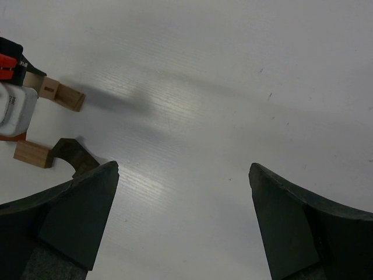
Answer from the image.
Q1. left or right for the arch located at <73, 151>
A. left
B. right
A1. A

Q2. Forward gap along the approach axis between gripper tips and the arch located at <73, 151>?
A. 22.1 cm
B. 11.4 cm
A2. B

